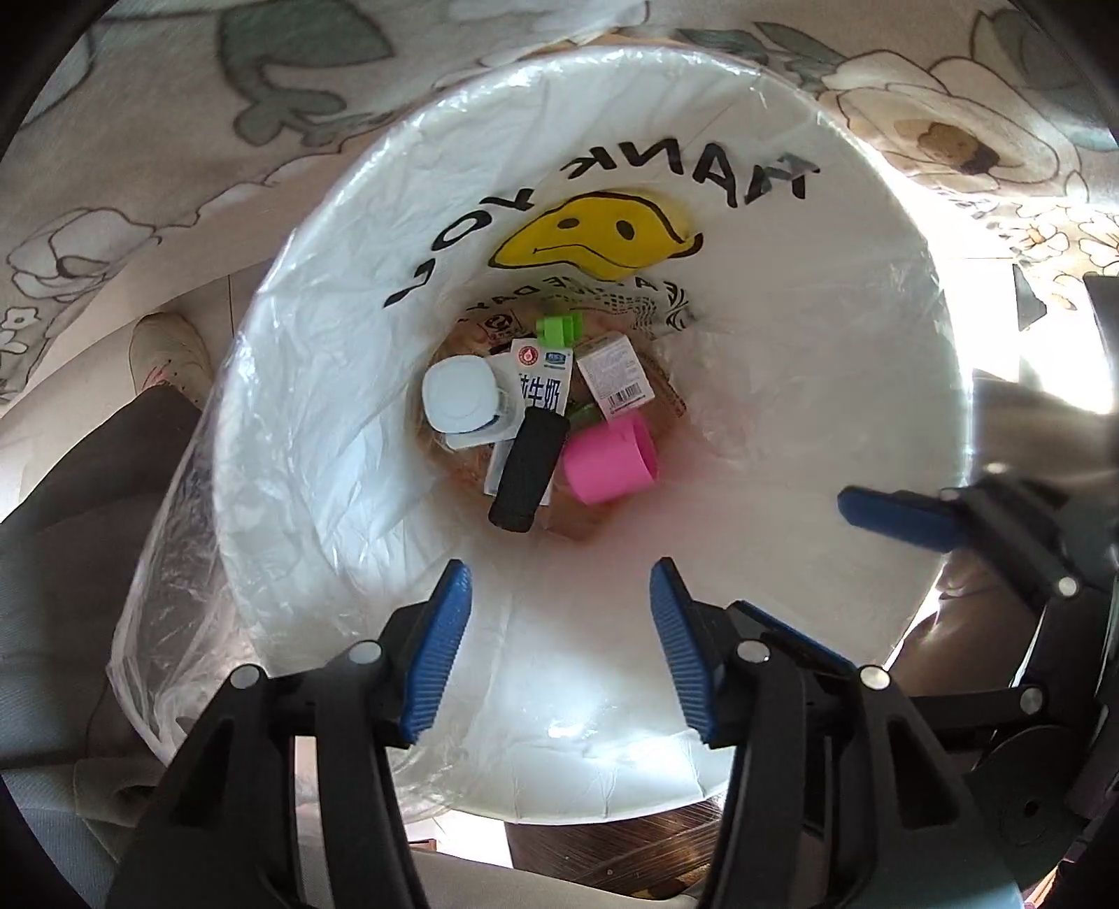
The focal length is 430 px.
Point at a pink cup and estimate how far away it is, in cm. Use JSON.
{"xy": [606, 461], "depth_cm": 30.4}
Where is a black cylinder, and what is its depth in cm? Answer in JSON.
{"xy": [525, 470], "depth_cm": 30.2}
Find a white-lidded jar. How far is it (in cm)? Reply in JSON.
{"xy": [459, 394], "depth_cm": 24.9}
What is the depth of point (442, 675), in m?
0.087
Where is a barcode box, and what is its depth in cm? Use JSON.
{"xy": [616, 373], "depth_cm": 31.4}
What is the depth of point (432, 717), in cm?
7.5
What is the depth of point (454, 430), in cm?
25.1
